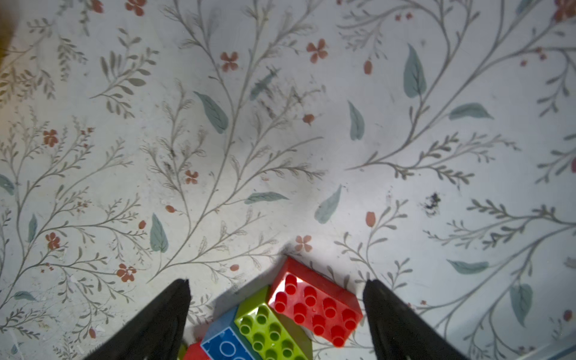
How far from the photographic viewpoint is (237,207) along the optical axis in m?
0.165

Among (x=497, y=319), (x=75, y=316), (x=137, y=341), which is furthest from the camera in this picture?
(x=75, y=316)

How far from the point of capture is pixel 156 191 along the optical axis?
17.0 centimetres

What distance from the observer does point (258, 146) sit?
0.509 ft

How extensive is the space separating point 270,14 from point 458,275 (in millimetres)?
227

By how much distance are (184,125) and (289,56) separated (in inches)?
3.67

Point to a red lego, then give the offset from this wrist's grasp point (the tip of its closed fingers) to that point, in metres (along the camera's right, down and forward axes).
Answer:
(314, 308), offset (0.026, 0.042, 0.056)

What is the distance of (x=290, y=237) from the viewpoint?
16.4cm

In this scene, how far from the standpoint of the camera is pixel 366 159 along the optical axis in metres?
0.148

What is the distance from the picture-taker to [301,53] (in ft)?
0.464

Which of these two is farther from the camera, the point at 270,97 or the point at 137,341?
the point at 270,97

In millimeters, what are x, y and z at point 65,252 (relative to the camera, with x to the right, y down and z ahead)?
(-202, 67, 190)

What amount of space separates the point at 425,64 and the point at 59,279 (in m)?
0.357

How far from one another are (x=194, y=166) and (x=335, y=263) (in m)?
0.136

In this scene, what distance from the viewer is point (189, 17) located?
14.6 cm

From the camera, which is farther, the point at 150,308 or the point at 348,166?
the point at 348,166

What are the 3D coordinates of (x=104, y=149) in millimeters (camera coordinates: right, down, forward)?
(-147, -21, 169)

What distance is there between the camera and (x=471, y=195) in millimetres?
144
